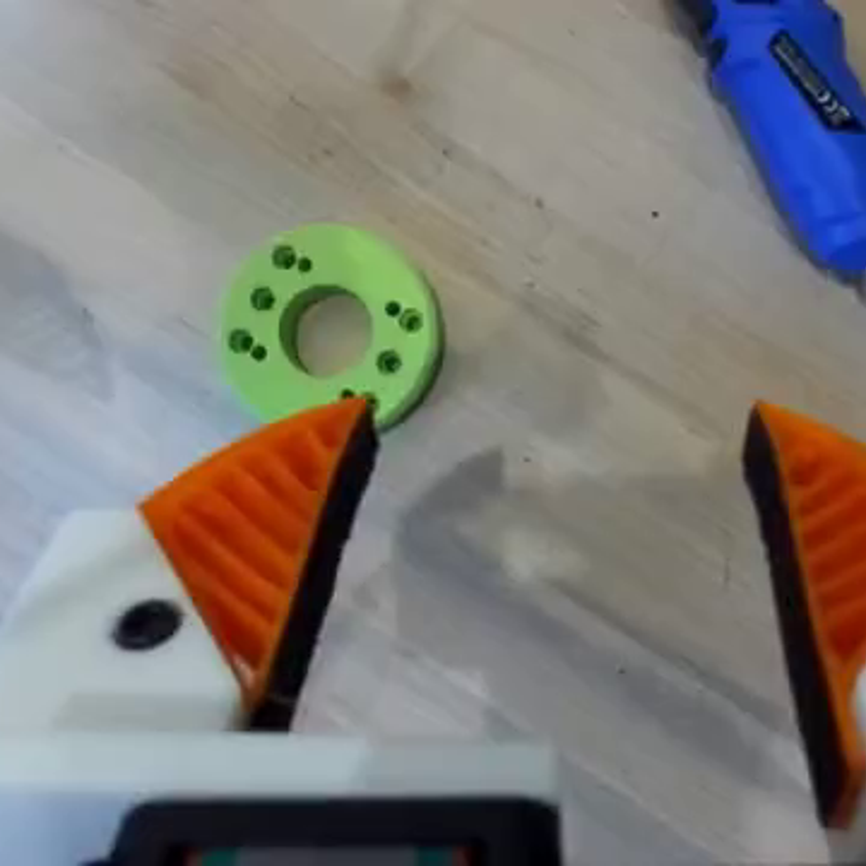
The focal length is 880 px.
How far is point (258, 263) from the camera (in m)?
0.36
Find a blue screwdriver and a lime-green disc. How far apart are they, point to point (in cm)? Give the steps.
Blue screwdriver: at (807, 109), depth ≈ 34.3 cm
Lime-green disc: at (328, 335), depth ≈ 37.1 cm
Difference in the image plane ≈ 21.1 cm
Depth difference = 37.1 − 34.3 = 2.8 cm
Straight-line distance = √(difference in the image plane² + depth difference²) = √(21.1² + 2.8²) = 21.3 cm
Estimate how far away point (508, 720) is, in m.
0.37
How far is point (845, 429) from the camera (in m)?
0.38
